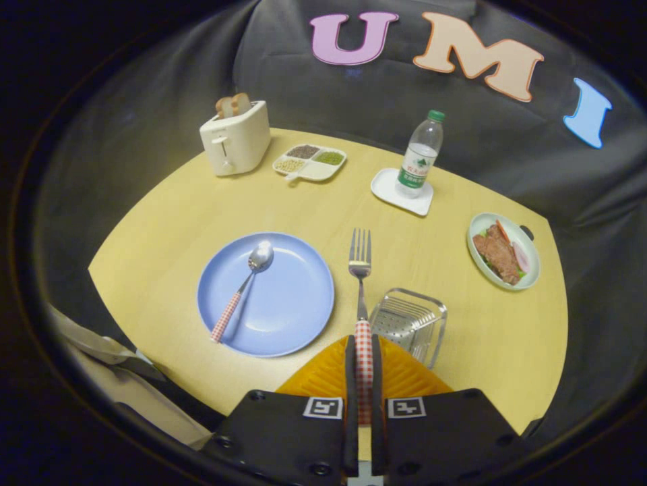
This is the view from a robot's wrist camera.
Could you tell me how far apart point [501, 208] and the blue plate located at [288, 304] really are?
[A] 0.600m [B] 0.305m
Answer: [A] 0.600m
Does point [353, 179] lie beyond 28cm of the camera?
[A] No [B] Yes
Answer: [B] Yes
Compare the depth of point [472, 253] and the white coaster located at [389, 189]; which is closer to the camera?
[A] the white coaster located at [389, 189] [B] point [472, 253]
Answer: [B] point [472, 253]
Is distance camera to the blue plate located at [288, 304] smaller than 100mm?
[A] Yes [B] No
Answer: [B] No
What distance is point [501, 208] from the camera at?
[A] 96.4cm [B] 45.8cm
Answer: [B] 45.8cm
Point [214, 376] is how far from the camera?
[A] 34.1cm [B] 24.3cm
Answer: [B] 24.3cm
